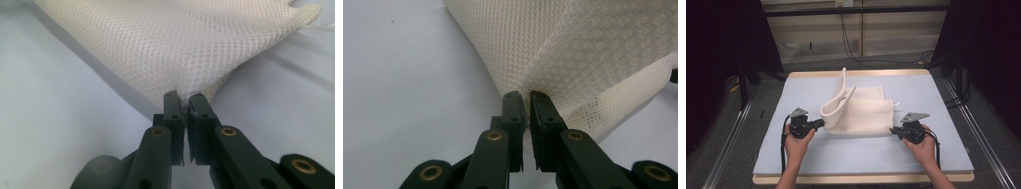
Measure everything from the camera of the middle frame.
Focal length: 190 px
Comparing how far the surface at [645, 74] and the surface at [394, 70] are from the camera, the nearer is the surface at [394, 70].
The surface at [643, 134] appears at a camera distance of 0.227 meters.
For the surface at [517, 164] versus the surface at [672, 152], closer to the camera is the surface at [517, 164].
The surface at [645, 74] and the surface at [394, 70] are 0.272 meters apart.
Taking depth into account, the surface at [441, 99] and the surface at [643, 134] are 0.236 meters apart.
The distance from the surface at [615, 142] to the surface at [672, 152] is 0.078 meters.
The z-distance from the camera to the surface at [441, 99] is 0.175 meters.
